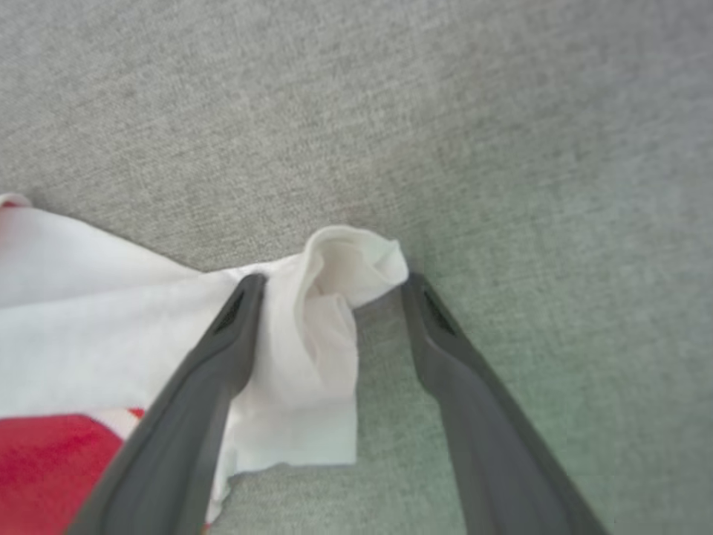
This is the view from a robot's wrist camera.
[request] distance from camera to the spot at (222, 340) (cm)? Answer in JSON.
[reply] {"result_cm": 8.1}
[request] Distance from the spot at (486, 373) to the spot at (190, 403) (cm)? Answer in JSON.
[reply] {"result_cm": 5.9}
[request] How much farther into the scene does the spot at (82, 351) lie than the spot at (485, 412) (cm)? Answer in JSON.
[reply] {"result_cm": 5.5}
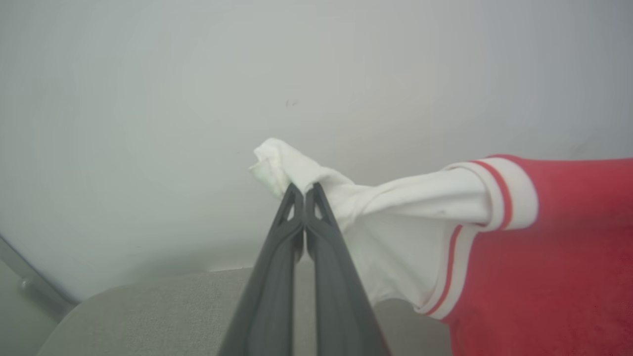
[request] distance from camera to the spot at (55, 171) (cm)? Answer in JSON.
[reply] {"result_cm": 48.1}
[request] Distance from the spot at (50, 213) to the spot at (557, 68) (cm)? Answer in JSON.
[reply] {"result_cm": 113.8}
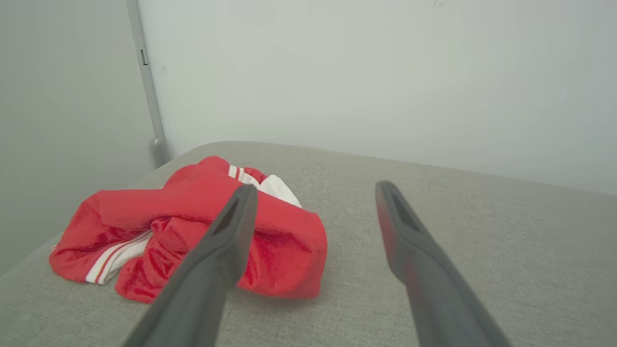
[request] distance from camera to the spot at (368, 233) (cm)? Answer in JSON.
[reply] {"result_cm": 31.6}
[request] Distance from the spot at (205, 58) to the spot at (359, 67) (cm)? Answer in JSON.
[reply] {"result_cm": 37.2}
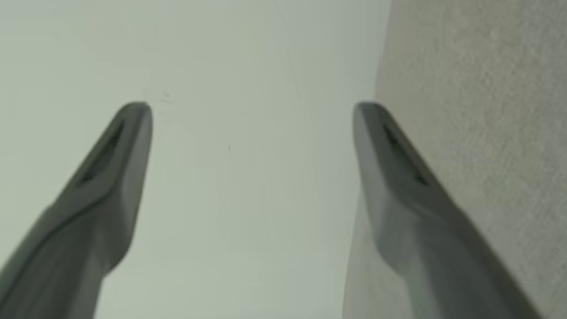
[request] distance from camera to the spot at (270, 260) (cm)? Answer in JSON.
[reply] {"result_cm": 104.2}
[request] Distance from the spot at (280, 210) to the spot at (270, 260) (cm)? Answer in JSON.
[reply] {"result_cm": 15.2}
